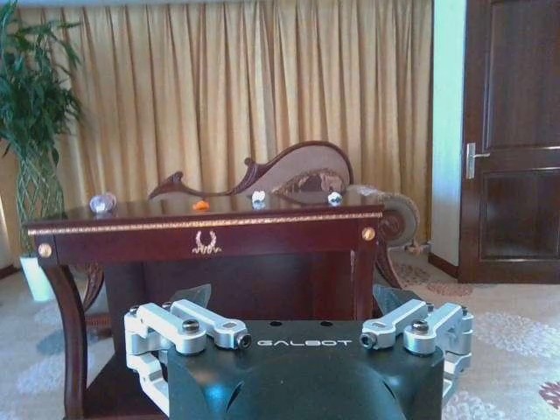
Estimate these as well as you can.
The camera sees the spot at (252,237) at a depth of 4 ft.
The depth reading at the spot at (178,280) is 5 ft.
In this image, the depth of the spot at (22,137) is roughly 8 ft.
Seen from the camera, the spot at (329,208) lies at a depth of 4 ft.
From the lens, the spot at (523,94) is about 7 ft away.
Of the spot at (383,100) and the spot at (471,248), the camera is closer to the spot at (471,248).
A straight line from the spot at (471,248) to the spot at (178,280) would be 7 ft long.
